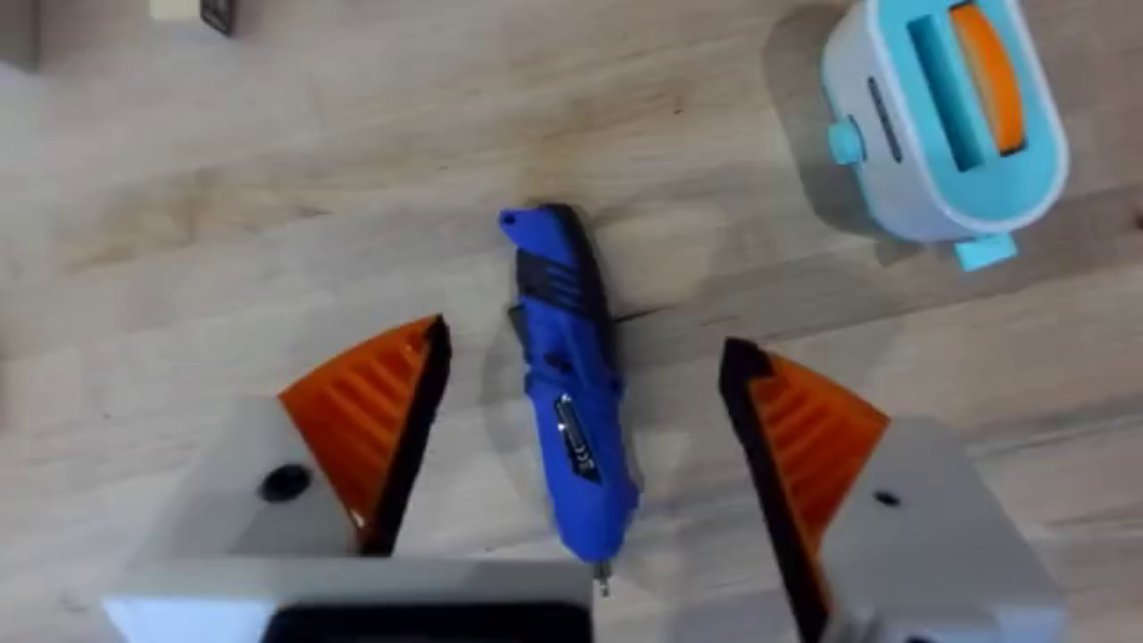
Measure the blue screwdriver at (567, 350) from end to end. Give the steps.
Real size ≈ 19.8 cm
Edges: (537, 207), (612, 558)
Apparent size = √((612 - 537)² + (558 - 207)²) = 359 px
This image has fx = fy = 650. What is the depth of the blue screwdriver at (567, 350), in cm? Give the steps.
Distance = focal length × real size / apparent size = 650 × 19.8 / 359 = 35.8 cm
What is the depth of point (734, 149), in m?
0.388
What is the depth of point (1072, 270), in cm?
37.7
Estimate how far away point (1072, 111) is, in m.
0.376
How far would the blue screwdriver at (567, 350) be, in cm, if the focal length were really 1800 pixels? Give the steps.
Distance = focal length × real size / apparent size = 1800 × 19.8 / 359 = 99.3 cm
